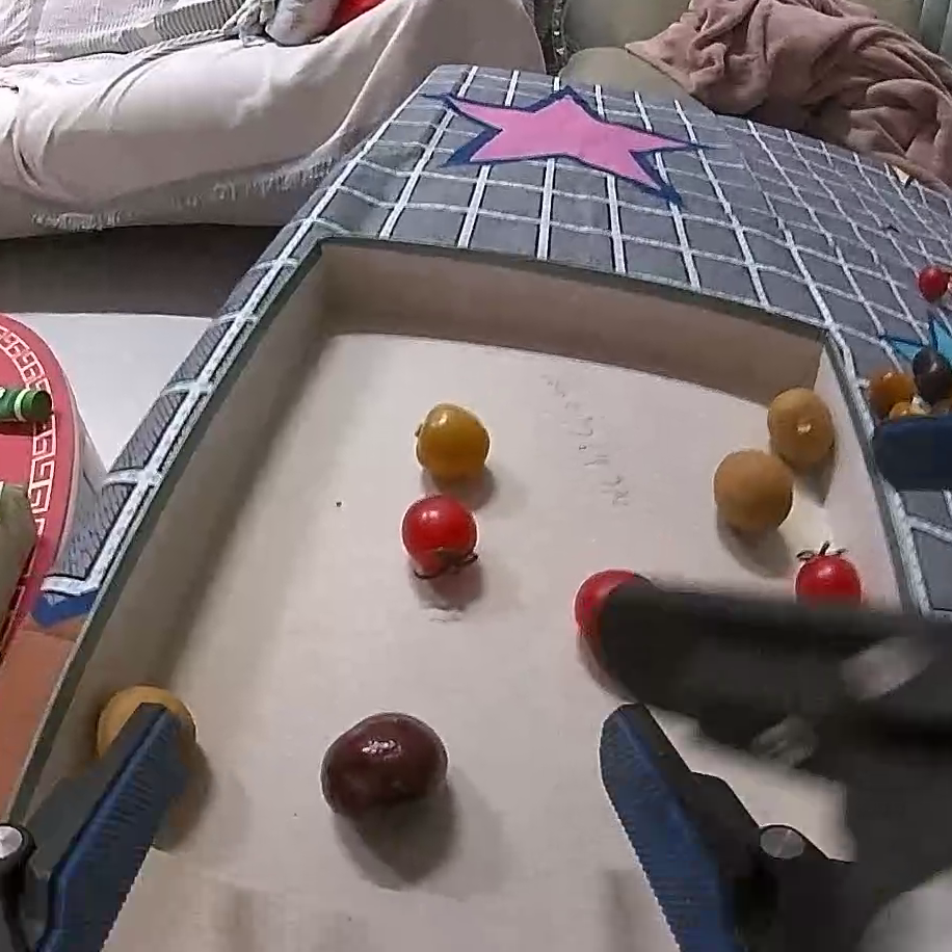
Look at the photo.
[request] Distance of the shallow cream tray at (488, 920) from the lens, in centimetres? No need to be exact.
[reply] 13
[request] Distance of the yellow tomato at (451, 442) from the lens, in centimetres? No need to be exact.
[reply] 18
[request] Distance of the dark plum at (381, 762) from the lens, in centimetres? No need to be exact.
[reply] 13
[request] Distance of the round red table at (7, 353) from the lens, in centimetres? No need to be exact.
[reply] 56
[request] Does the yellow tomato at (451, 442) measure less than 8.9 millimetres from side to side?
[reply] no
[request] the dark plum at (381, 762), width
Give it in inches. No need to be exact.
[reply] 1
